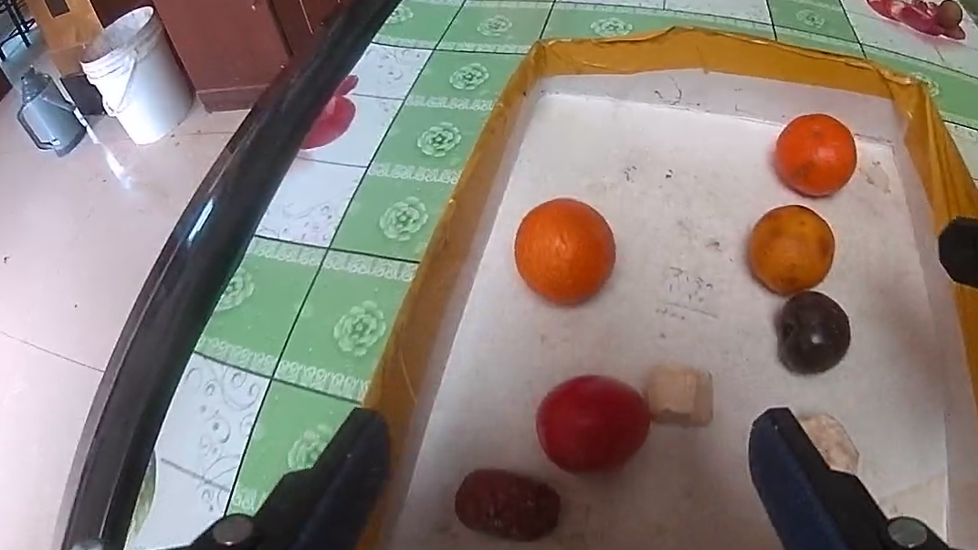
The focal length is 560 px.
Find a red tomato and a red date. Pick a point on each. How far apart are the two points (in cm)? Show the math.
Red tomato: pixel (594, 420), depth ≈ 14.9 cm
Red date: pixel (497, 503), depth ≈ 14.2 cm
Offset in the image plane ≈ 3.5 cm
Depth offset = 14.9 − 14.2 = 0.7 cm
Straight-line distance = √(offset in the image plane² + depth offset²) = √(3.5² + 0.7²) = 3.6 cm
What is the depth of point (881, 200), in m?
0.222
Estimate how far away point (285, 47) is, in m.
1.271
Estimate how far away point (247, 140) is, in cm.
24.9
